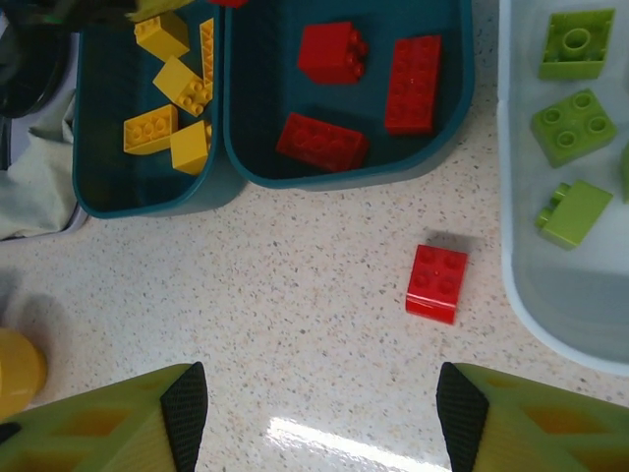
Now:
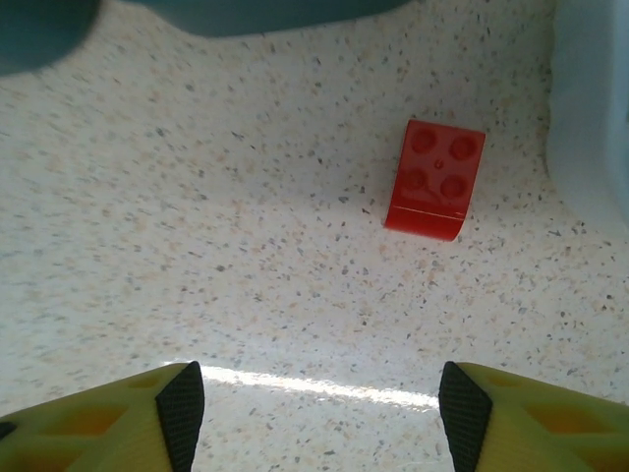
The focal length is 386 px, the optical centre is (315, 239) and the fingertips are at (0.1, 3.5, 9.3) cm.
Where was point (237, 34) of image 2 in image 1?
[323, 189]
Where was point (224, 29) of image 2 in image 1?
[315, 185]
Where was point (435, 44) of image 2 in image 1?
[443, 194]
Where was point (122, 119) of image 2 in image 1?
[255, 235]
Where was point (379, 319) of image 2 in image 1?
[404, 377]
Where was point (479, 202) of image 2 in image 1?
[475, 299]
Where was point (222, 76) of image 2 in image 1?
[312, 212]
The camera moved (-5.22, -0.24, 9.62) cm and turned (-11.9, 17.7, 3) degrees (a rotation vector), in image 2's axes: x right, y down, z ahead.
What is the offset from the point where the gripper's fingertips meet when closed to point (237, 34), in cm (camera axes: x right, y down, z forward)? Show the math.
Match in image 1: (323, 189)
Lens distortion: small
Corrected for the turn = (323, 189) rotated by (11.9, -17.7, -3) degrees = (192, 102)
Disparity in y = 102 - 34 = 68 px
Pixels from centre = 102 - 239 = -137 px
Depth = (focal length * move down - pixels from centre * move ahead) / disparity = (386 * (-0.24) - (-137) * 9.62) / 68 = (-92.64 - (-1317.94)) / 68 = 1225.3 / 68 = 18.0 cm
Right of the camera = (x - centre x) * depth / focal length = (237 - 315) * 18.0 / 386 = -3.6 cm
Down from the camera = (y - centre y) * depth / focal length = (34 - 239) * 18.0 / 386 = -9.6 cm
Offset = (right, down, depth) - fingertips = (-3.6, -9.6, 18.0) - (0.1, 3.5, 9.3) = (-3.7, -13.1, 8.7) cm
Between the fingers? no
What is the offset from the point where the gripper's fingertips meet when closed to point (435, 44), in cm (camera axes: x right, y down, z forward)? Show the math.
Match in image 1: (443, 194)
Lens distortion: small
Corrected for the turn = (443, 194) rotated by (11.9, -17.7, -3) degrees = (317, 110)
Disparity in x = 317 - 435 = -118 px
Pixels from centre = 317 - 315 = 2 px
Depth = (focal length * move right - pixels from centre * move ahead) / disparity = (386 * (-5.22) - 2 * 9.62) / (-118) = (-2014.92 - 19.24) / (-118) = -2034.16 / (-118) = 17.2 cm
Right of the camera = (x - centre x) * depth / focal length = (435 - 315) * 17.2 / 386 = 5.3 cm
Down from the camera = (y - centre y) * depth / focal length = (44 - 239) * 17.2 / 386 = -8.7 cm
Offset = (right, down, depth) - fingertips = (5.3, -8.7, 17.2) - (0.1, 3.5, 9.3) = (5.2, -12.2, 7.9) cm
Between the fingers? no
